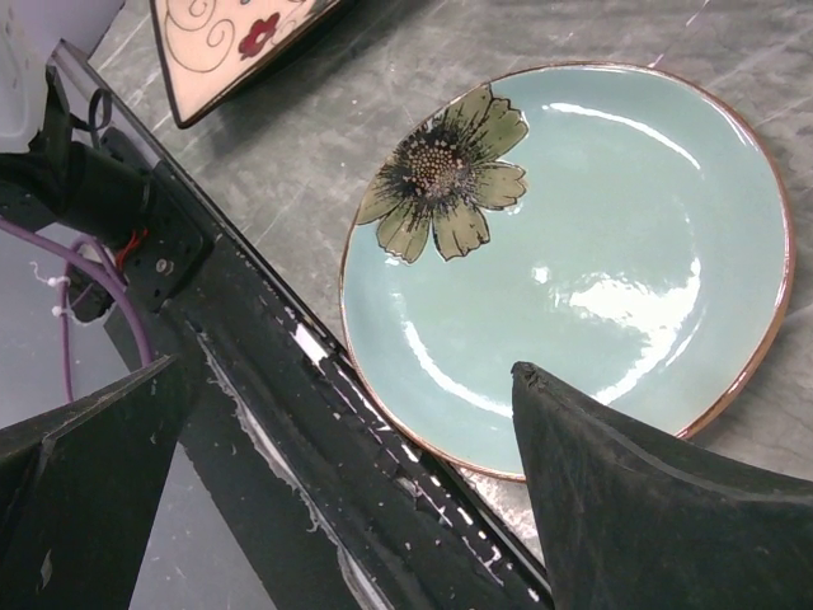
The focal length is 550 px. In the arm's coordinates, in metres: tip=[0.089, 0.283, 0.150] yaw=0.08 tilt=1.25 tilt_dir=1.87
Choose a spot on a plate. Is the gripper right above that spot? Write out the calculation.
Plate: pixel (572, 244)
Going straight down, the gripper lands at: (514, 418)
Gap right in the image ≈ 0.036 m
Gap up in the image ≈ 0.079 m
Image right, in the arm's axes = (cos(yaw), sin(yaw)) = (cos(0.08), sin(0.08)) = (0.997, 0.080)
Image up, in the arm's axes = (-sin(yaw), cos(yaw)) = (-0.080, 0.997)
Move = gap right × image right + gap up × image up = 0.036 × (0.997, 0.080) + 0.079 × (-0.080, 0.997) = (0.030, 0.082) m
Target = tip + move = (0.089, 0.283) + (0.030, 0.082) = (0.119, 0.365) m
Distance to move = √(0.030² + 0.082²) = 0.087 m
Lined up (within 0.02 m)? 0.087 ≥ 0.02, so no
